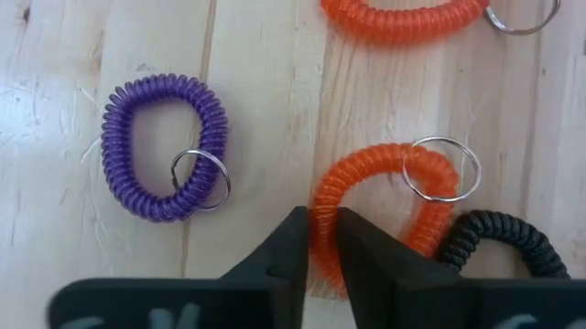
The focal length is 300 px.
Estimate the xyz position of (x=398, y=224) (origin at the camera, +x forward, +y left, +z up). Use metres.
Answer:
(0.107, -0.037, -0.021)

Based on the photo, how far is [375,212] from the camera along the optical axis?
0.108 meters

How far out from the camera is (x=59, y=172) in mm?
117

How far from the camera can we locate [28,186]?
11.7cm

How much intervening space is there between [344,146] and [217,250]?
0.062m

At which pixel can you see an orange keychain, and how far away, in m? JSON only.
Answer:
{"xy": [385, 197], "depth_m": 0.108}

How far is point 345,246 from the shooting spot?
9.0 cm

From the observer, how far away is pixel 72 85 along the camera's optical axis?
0.381 ft

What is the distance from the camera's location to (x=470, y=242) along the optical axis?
10.1cm

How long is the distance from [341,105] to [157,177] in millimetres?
74

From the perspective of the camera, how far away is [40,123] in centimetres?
11.7

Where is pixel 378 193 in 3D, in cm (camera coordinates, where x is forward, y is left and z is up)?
(10.8, -3.0, -1.0)

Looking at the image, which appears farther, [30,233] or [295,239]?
[30,233]

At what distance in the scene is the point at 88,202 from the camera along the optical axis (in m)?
0.116

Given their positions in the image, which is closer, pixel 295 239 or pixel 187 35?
pixel 295 239

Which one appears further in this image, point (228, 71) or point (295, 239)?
point (228, 71)

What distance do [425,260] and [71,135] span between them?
0.432ft

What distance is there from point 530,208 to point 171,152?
13.3cm
